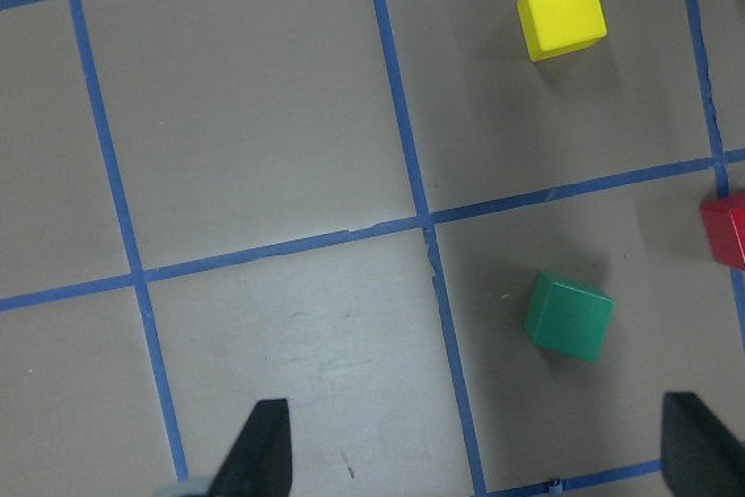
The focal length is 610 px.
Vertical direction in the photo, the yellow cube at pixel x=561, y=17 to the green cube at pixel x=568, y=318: down.
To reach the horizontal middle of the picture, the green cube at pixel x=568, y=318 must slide left.
